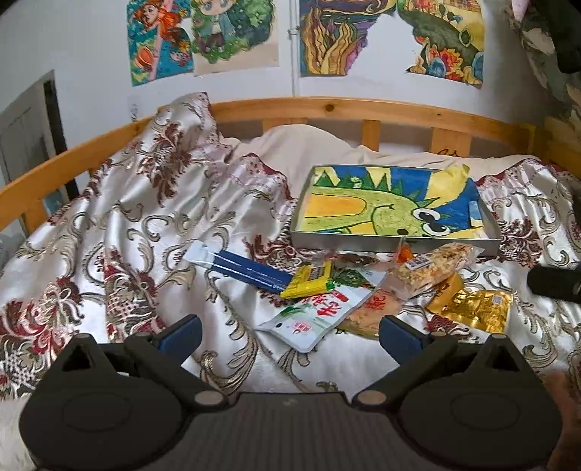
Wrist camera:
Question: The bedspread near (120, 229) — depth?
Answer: Close to 32.5 cm.

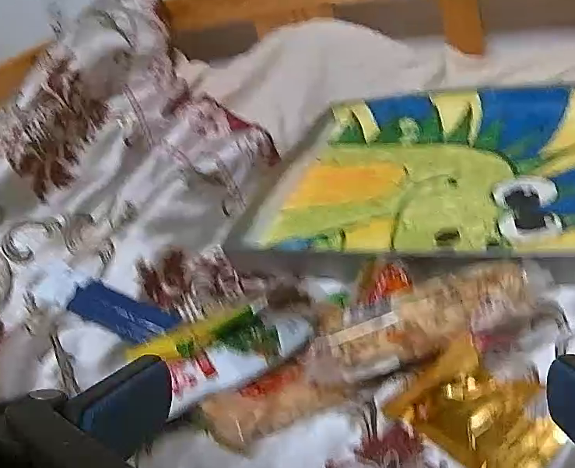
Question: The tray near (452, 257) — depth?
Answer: Close to 38.8 cm.

